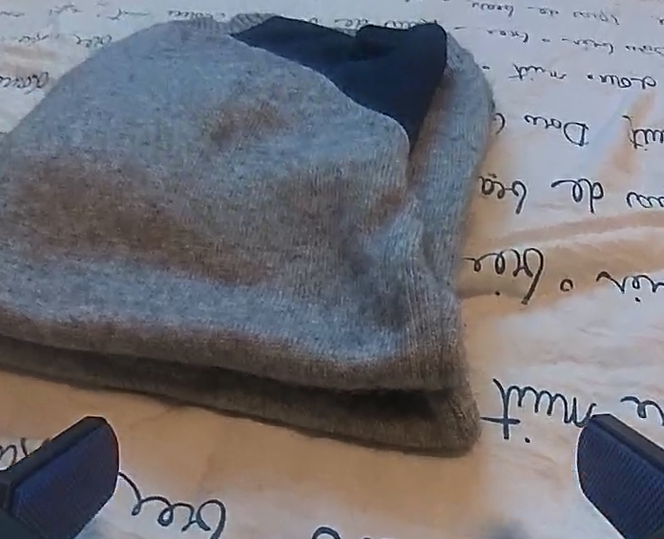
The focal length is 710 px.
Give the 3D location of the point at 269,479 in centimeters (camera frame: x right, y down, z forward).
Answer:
(-1.7, 5.7, 18.5)

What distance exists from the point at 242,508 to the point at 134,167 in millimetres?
126

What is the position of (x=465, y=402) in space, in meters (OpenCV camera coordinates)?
(0.036, 0.036, 0.186)

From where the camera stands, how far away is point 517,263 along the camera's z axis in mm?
246

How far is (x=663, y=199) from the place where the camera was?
0.283 metres

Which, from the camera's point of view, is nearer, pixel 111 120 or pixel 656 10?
pixel 111 120

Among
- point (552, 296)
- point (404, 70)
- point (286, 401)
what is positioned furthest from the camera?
point (404, 70)

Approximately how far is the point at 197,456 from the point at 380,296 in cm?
6.8

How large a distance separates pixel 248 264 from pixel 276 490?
71mm

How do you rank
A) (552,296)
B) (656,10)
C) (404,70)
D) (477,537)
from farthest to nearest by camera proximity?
(656,10) > (404,70) > (552,296) > (477,537)

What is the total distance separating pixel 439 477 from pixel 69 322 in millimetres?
115

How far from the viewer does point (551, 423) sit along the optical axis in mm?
199

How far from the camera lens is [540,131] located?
331 mm

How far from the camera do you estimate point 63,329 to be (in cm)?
19.8

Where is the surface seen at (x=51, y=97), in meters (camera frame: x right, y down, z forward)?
(-0.124, -0.075, 0.289)

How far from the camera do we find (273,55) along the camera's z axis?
0.341 metres

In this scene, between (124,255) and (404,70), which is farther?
(404,70)

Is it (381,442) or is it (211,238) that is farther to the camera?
(211,238)

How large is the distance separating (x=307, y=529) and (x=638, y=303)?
14.3cm

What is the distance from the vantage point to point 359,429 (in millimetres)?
193

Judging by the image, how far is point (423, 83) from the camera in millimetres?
301

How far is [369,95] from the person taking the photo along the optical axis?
0.296 metres

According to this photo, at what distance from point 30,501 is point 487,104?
28.3 centimetres
